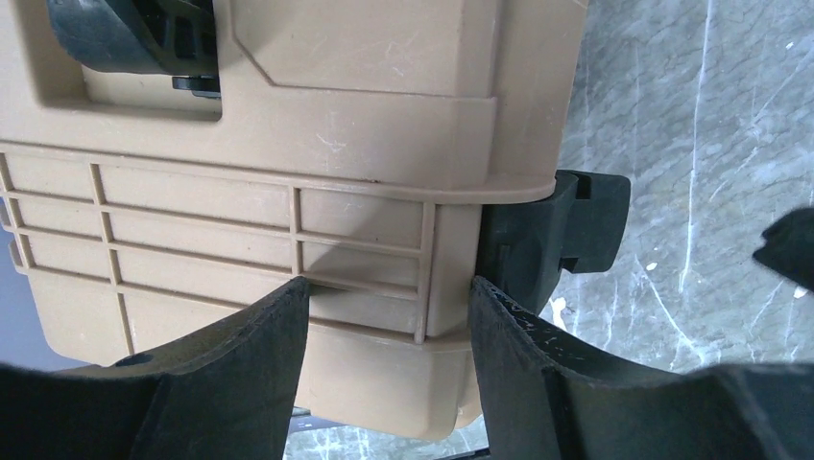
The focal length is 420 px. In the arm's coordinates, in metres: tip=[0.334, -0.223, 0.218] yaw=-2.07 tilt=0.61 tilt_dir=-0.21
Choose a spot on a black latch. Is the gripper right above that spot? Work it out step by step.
Black latch: at (576, 226)
Spot straight below the gripper: (389, 281)
Error right in the image: about 0.072 m
Error up in the image: about 0.010 m
Image right, in the arm's axes = (cos(yaw), sin(yaw)) = (cos(-2.07), sin(-2.07)) = (-0.479, -0.878)
Image up, in the arm's axes = (-sin(yaw), cos(yaw)) = (0.878, -0.479)
Move = error right * image right + error up * image up = 0.072 * (-0.479, -0.878) + 0.010 * (0.878, -0.479) = (-0.026, -0.068) m
New position = tip + move = (0.334, -0.223) + (-0.026, -0.068) = (0.308, -0.291) m
Length of the move = sqrt((-0.026)^2 + (-0.068)^2) = 0.073 m
Lined up (within 0.02 m)? 0.073 >= 0.02, so no
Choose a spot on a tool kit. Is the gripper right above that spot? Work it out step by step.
Tool kit: at (354, 125)
Spot straight below the gripper: (389, 281)
Error right in the image: about -0.008 m
Error up in the image: about 0.055 m
Image right, in the arm's axes = (cos(yaw), sin(yaw)) = (cos(-2.07), sin(-2.07)) = (-0.479, -0.878)
Image up, in the arm's axes = (-sin(yaw), cos(yaw)) = (0.878, -0.479)
Move = error right * image right + error up * image up = -0.008 * (-0.479, -0.878) + 0.055 * (0.878, -0.479) = (0.052, -0.019) m
New position = tip + move = (0.334, -0.223) + (0.052, -0.019) = (0.386, -0.242) m
Length of the move = sqrt(0.052^2 + (-0.019)^2) = 0.055 m
Lined up (within 0.02 m)? 0.055 >= 0.02, so no
